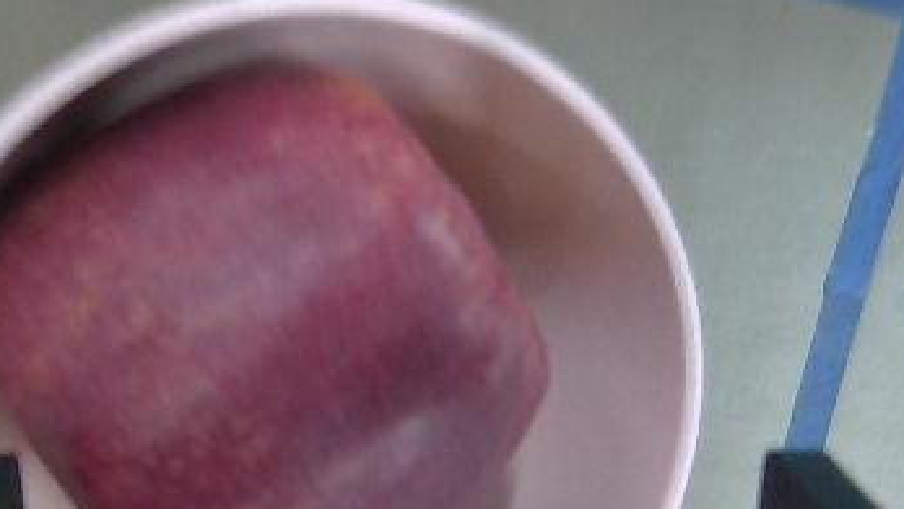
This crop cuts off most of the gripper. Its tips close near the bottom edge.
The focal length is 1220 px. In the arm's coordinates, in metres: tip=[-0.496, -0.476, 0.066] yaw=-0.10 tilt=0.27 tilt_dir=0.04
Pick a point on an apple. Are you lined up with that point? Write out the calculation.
Apple: pixel (258, 333)
Going straight down, the gripper lands at: (386, 493)
Offset right in the image ≈ -0.017 m
Offset up in the image ≈ 0.023 m
Image right, in the arm's axes = (cos(yaw), sin(yaw)) = (cos(-0.10), sin(-0.10)) = (0.995, -0.100)
Image up, in the arm's axes = (-sin(yaw), cos(yaw)) = (0.100, 0.995)
Move = offset right · image right + offset up · image up = -0.017 · (0.995, -0.100) + 0.023 · (0.100, 0.995) = (-0.015, 0.025) m
Target = tip + move = (-0.496, -0.476) + (-0.015, 0.025) = (-0.511, -0.451) m
Length of the move = √((-0.015)² + 0.025²) = 0.029 m
Lined up (within 0.02 m)? 0.029 ≥ 0.02, so no
